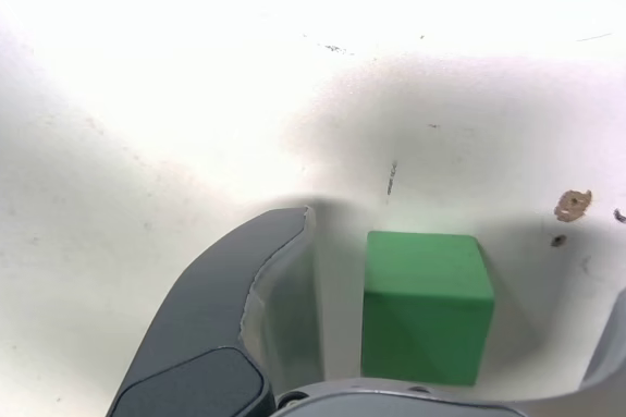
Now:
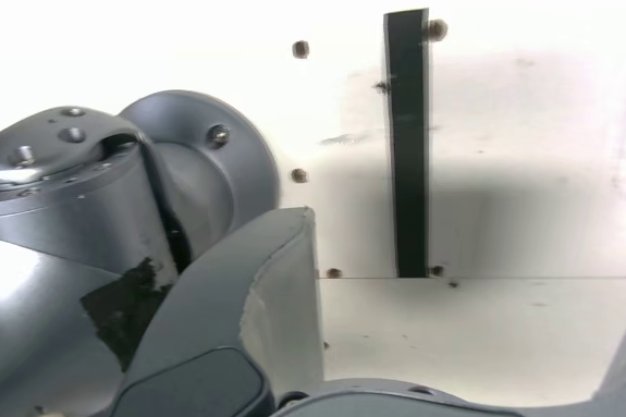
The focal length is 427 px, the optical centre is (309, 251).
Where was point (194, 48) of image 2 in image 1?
out of view
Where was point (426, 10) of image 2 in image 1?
out of view
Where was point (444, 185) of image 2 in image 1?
out of view
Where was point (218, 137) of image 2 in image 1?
out of view
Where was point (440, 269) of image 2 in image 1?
out of view
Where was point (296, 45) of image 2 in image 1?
out of view
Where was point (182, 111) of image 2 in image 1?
out of view
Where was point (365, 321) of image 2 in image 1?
out of view
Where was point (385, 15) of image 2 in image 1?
out of view
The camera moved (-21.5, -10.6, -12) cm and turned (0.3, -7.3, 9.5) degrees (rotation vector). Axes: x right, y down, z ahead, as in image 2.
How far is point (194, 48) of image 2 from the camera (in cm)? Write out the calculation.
Match in image 1: out of view, so can't triangulate
Depth ~ 21.7 cm
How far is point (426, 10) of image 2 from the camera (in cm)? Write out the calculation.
Match in image 1: out of view, so can't triangulate
Depth ~ 19.1 cm
